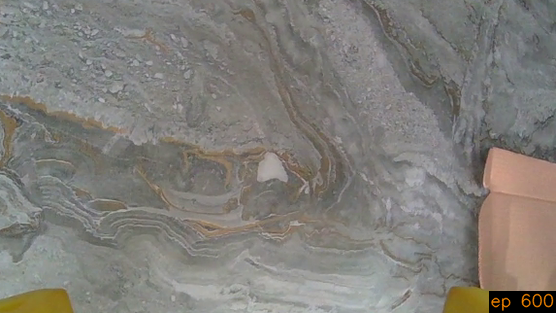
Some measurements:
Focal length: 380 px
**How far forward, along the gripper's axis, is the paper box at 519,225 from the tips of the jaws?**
Around 246 mm

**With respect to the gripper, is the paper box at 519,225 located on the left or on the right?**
Right

